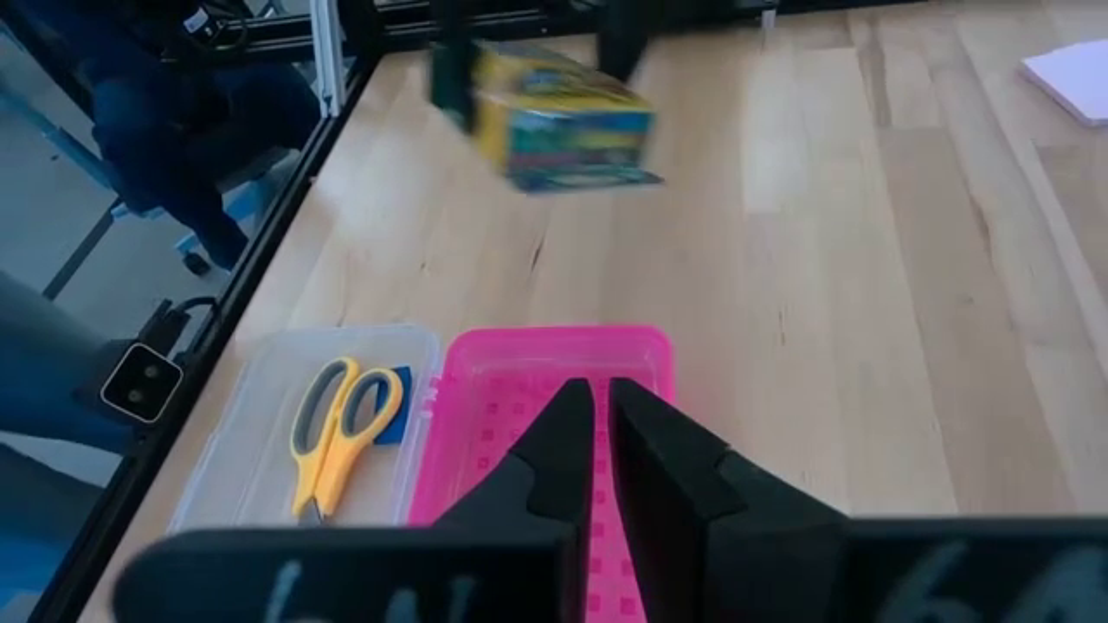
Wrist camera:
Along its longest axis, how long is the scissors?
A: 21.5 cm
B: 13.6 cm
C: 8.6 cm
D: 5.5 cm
C

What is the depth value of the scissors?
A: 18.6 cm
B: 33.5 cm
B

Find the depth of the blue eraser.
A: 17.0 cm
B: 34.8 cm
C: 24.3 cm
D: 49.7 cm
B

